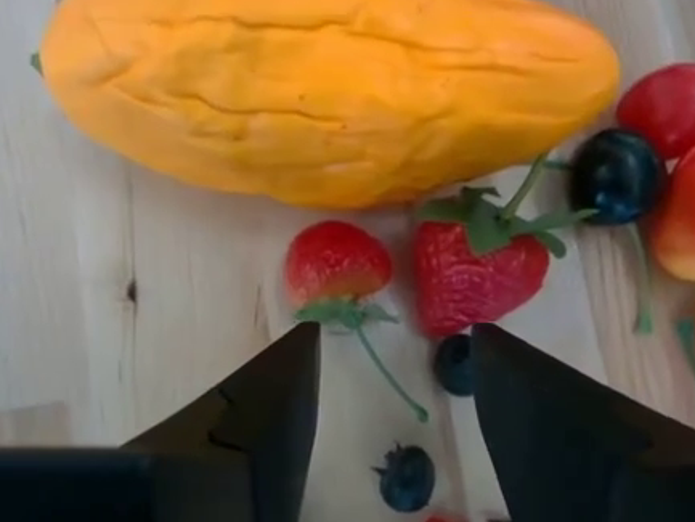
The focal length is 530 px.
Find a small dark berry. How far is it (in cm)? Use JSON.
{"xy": [408, 471], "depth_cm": 12.3}
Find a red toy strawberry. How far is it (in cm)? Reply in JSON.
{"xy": [483, 251], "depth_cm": 11.5}
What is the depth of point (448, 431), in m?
0.136
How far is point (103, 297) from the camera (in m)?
0.134
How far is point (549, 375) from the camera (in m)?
0.079
